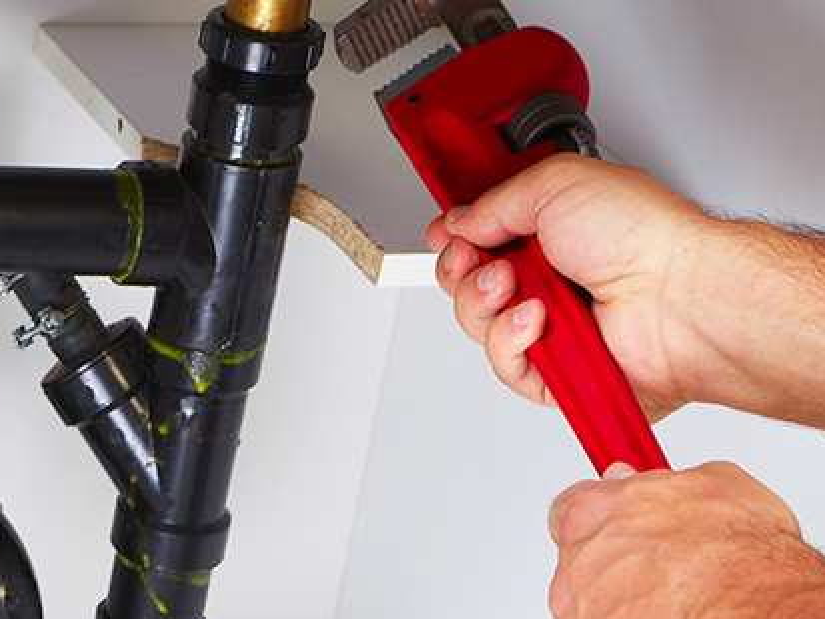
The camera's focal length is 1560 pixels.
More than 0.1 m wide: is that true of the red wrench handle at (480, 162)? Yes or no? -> No.
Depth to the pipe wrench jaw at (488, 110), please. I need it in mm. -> The pipe wrench jaw at (488, 110) sits about 629 mm away.
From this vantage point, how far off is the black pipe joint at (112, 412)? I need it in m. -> The depth is 0.649 m.
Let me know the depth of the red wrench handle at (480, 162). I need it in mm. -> 644 mm from the camera.
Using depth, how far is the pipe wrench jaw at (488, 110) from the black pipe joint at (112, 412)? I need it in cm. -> About 19.8 cm.
